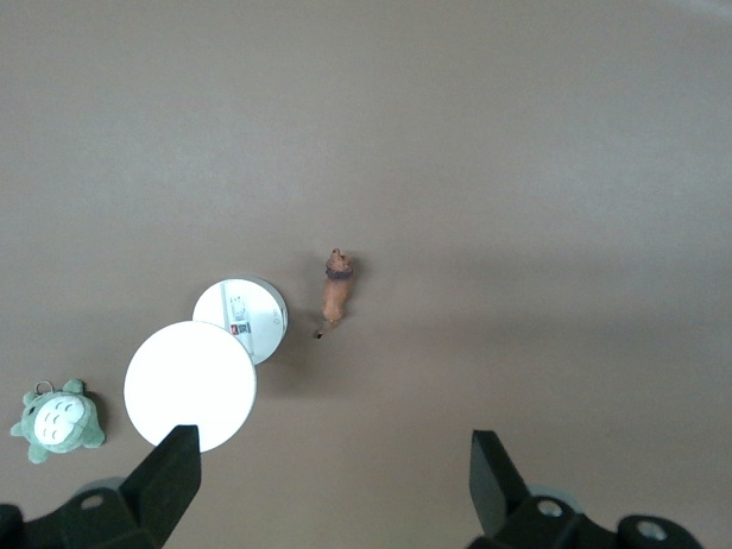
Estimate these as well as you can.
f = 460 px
- Please determine how far apart pixel 215,171 and pixel 479,14 are. I need it in centimeters.
- around 38.9cm
- How far from the camera would you say pixel 698,472 is in centimeters?
- around 66.7cm
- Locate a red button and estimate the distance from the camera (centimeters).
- not in this picture
